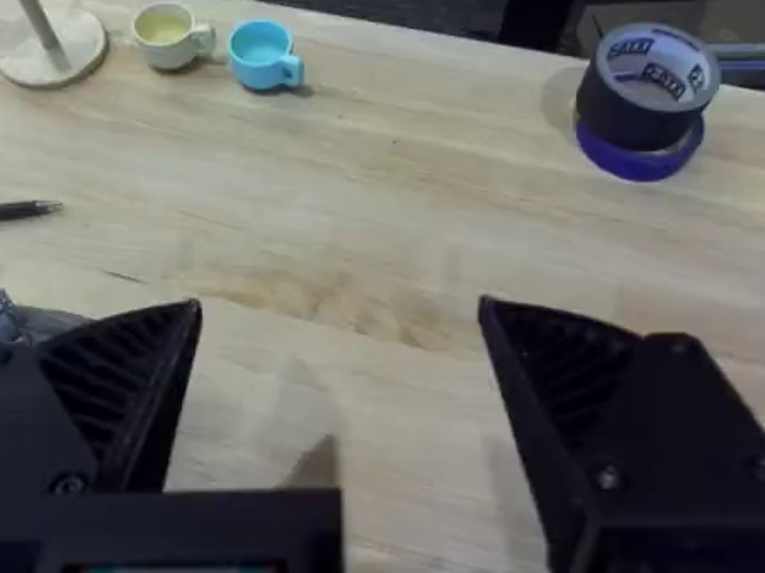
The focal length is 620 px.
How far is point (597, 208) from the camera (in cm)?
50.1
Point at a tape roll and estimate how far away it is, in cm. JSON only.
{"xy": [651, 80], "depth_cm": 52.4}
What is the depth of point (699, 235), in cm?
48.9
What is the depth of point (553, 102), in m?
0.553
